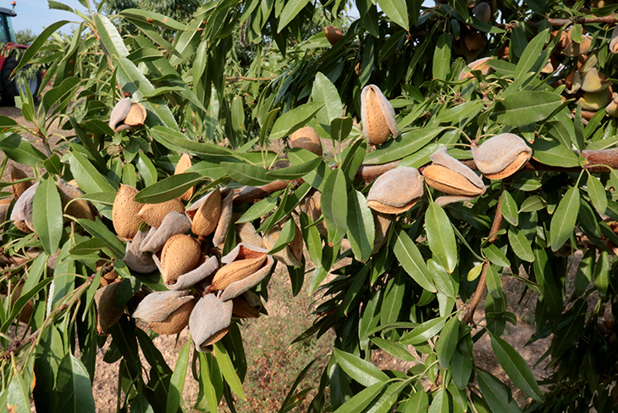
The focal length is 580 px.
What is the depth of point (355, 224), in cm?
36.6
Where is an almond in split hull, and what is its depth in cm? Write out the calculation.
Position in the image: (452, 178)
Edge pixels: (429, 158), (478, 196)
Size in pixels = √((478 − 429)² + (196 − 158)²) = 62 px
Real size ≈ 3.8 cm
Depth = focal length × real size ÷ size in pixels = 580 × 3.8 ÷ 62 = 35.5 cm
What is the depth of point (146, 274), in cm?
38.4
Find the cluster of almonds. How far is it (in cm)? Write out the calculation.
Position in the image: (191, 264)
Edge pixels: (127, 252), (298, 264)
Size in pixels = √((298 − 127)² + (264 − 252)²) = 171 px
Real size ≈ 10.8 cm
Depth = focal length × real size ÷ size in pixels = 580 × 10.8 ÷ 171 = 36.6 cm
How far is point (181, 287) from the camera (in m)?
0.357
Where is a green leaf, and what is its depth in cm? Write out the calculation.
Position in the image: (402, 146)
Edge pixels: (364, 162), (444, 128)
Size in pixels = √((444 − 364)² + (162 − 128)²) = 87 px
Real size ≈ 5.7 cm
Depth = focal length × real size ÷ size in pixels = 580 × 5.7 ÷ 87 = 38.0 cm
